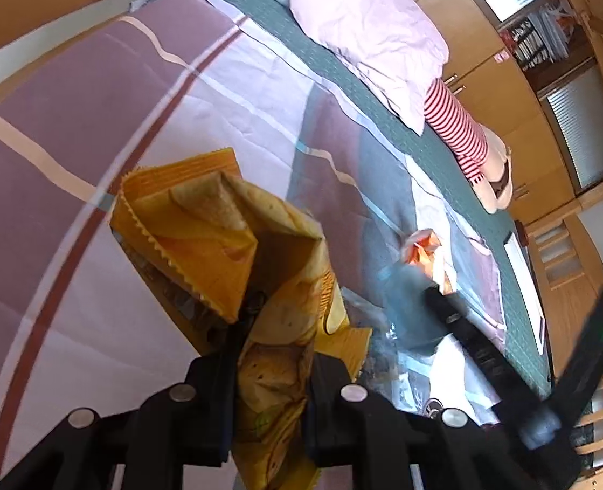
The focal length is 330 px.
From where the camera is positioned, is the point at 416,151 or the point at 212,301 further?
the point at 416,151

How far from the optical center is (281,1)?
61.8 centimetres

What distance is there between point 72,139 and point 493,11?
153.4 cm

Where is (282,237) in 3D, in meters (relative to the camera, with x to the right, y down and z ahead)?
(-0.005, -0.002, 0.092)

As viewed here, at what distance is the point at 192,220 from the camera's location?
8.4cm

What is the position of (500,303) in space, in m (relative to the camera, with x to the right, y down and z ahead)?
(0.513, 0.146, 0.728)

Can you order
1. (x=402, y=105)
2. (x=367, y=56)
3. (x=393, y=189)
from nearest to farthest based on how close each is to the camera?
(x=393, y=189) < (x=367, y=56) < (x=402, y=105)

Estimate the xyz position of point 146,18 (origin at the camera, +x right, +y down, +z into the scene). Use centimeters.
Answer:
(-16.9, -26.1, 28.2)

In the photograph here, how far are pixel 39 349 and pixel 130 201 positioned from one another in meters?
0.129

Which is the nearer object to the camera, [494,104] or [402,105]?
[402,105]

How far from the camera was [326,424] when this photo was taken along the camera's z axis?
0.072m

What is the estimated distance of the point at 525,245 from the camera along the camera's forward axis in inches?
62.12

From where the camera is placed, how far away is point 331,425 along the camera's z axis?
72mm

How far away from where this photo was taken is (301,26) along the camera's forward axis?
0.625 m

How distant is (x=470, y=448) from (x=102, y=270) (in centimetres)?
20.4

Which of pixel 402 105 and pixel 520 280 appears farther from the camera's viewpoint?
pixel 520 280

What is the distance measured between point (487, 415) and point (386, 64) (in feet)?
2.534

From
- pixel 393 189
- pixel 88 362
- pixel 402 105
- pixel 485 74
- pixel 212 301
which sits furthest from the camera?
pixel 485 74

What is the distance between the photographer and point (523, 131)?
49.96 inches

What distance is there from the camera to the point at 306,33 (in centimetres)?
62.9

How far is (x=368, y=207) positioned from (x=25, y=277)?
0.398m

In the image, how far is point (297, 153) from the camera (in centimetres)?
37.7

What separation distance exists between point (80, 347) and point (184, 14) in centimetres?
41.2
